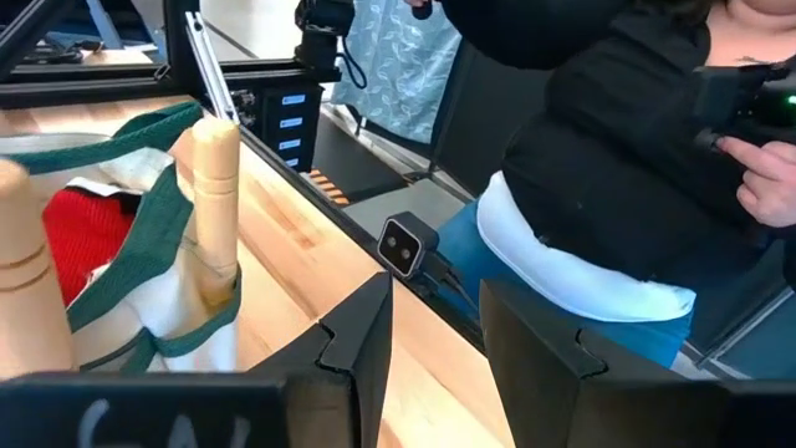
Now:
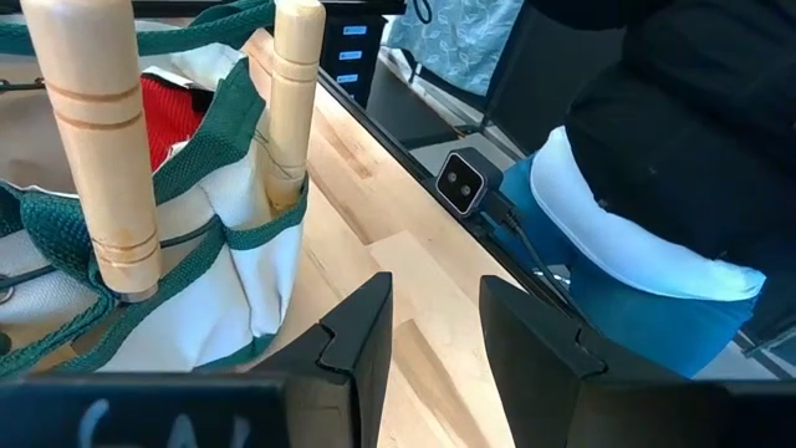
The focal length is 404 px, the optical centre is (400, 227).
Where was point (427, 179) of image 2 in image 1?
[369, 244]
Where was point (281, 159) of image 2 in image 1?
[211, 261]
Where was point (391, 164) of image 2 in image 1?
[334, 232]
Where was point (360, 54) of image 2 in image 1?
[300, 120]
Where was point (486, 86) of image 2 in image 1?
[429, 134]
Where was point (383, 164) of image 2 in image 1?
[326, 233]
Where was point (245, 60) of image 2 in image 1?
[172, 166]
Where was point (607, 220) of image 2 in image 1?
[549, 255]
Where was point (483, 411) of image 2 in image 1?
out of view
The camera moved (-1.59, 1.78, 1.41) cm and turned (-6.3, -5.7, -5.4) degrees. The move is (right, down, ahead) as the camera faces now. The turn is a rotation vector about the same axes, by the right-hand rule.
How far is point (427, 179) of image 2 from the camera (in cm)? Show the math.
Same point in image 1: (369, 244)
Lens distortion: small
With the camera's turn undone = (369, 244) rotated by (6.3, 5.7, 5.4) degrees = (410, 198)
Shift in y = 198 - 179 = 19 px
Pixels from centre = 198 - 227 = -29 px
Depth = (focal length * move down - pixels from centre * move ahead) / shift = (404 * 1.78 - (-29) * 1.41) / 19 = (719.12 - (-40.89)) / 19 = 760.01 / 19 = 40.0 cm
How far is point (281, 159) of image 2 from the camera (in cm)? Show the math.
Same point in image 1: (211, 261)
Lens distortion: small
With the camera's turn undone = (211, 261) rotated by (6.3, 5.7, 5.4) degrees = (258, 201)
Shift in y = 201 - 159 = 42 px
Pixels from centre = 201 - 227 = -26 px
Depth = (focal length * move down - pixels from centre * move ahead) / shift = (404 * 1.78 - (-26) * 1.41) / 42 = (719.12 - (-36.66)) / 42 = 755.78 / 42 = 18.0 cm
